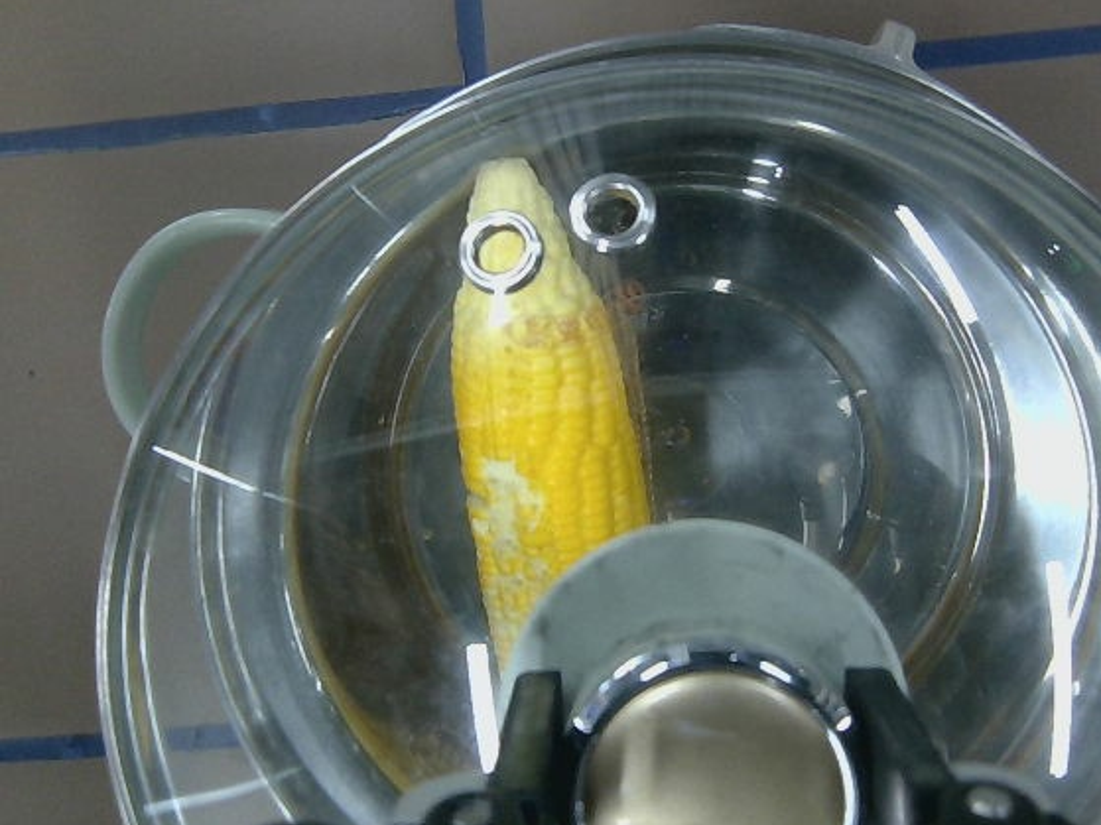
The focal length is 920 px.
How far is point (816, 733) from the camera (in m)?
0.132
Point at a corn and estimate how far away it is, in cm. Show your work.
Location: (548, 444)
Endpoints: (456, 418), (625, 390)
Span in pixels = √((625 − 456)² + (418 − 390)²) = 171 px
True span ≈ 4.3 cm
Depth = focal length × true span ÷ span in pixels = 920 × 4.3 ÷ 171 = 23.1 cm
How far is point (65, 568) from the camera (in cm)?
36.0
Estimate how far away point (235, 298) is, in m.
0.200
